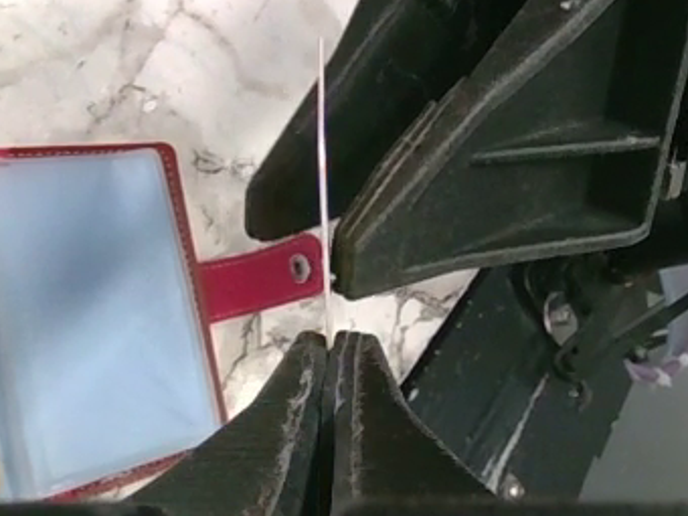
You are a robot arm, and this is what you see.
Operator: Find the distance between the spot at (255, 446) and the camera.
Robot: 9.4 cm.
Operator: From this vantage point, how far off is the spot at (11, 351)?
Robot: 24.4 cm.
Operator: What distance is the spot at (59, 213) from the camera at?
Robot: 25.9 cm.
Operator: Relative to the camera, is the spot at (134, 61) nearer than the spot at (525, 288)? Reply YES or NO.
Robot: YES.
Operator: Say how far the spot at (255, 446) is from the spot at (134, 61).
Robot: 23.4 cm.
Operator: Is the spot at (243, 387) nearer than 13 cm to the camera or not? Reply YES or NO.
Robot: NO.
